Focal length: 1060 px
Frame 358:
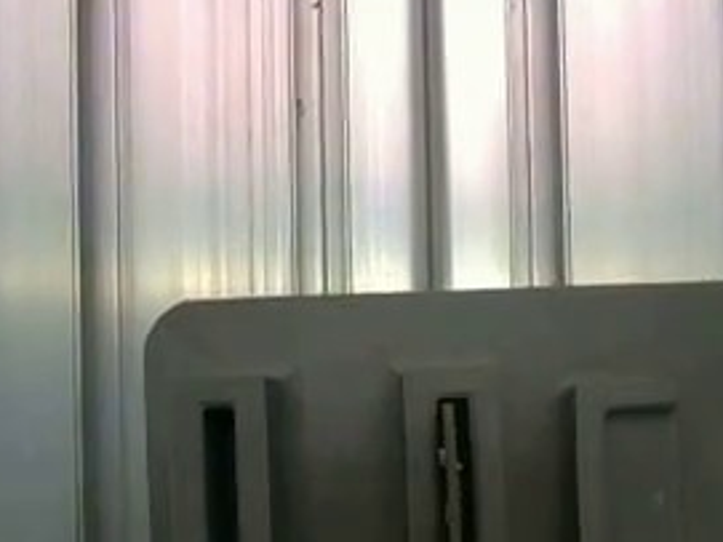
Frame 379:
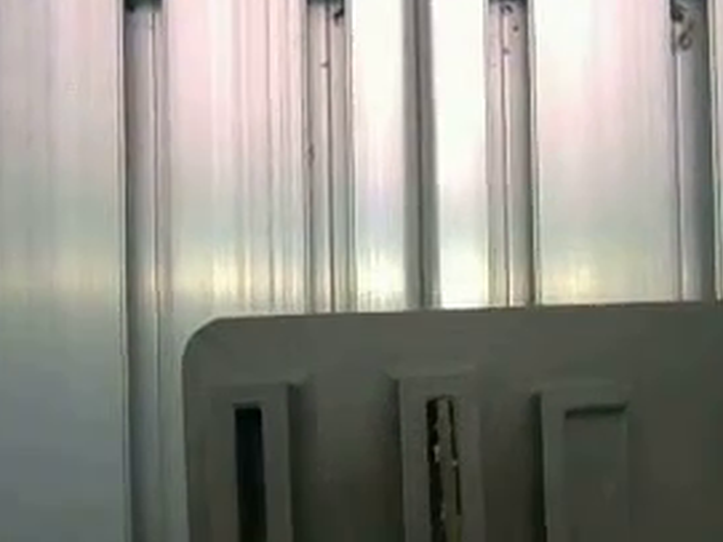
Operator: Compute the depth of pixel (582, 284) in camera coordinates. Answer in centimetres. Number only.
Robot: 22.9
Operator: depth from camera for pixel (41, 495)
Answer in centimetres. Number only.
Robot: 22.6
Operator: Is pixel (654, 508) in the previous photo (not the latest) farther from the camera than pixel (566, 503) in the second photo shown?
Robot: Nope.
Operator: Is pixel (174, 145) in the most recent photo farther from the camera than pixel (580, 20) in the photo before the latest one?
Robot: Yep.
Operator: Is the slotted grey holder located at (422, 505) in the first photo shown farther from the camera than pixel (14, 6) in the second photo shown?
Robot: Nope.
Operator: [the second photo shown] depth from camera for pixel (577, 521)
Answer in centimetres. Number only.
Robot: 20.7
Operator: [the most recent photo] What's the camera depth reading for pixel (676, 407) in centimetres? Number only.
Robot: 21.6
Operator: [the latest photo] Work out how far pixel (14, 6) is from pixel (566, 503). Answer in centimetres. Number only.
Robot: 15.9
